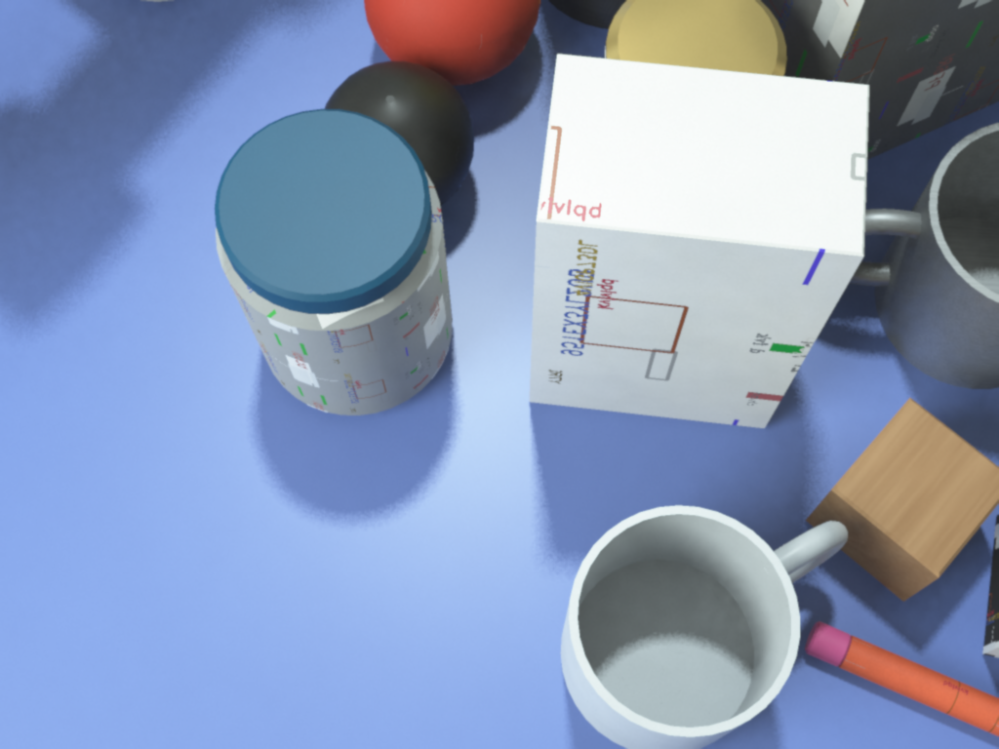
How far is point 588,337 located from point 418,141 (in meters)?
0.12

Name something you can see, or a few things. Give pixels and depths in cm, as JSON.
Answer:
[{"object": "box", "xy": [691, 235], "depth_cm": 41.0}, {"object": "jar", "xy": [337, 258], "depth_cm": 46.4}]

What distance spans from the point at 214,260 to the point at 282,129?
131 millimetres

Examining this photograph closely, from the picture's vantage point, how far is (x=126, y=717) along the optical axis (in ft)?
1.74

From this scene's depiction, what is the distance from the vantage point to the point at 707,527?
0.48 meters

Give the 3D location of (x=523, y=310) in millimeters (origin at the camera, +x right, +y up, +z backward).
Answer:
(10, 28, -588)

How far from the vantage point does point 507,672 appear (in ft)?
1.75

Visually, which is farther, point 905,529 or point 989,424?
point 989,424

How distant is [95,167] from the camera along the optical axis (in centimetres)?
61.3

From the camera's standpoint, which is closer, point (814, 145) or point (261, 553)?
point (814, 145)

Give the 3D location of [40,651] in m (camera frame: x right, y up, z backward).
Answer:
(-0.183, -0.111, -0.539)

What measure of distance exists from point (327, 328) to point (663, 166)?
0.441 ft

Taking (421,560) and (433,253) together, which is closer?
(433,253)

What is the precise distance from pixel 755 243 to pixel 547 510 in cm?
18.5

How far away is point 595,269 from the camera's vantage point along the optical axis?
44.0 cm

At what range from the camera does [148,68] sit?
2.070ft

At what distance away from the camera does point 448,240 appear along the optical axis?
600mm

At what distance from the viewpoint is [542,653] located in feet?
1.76
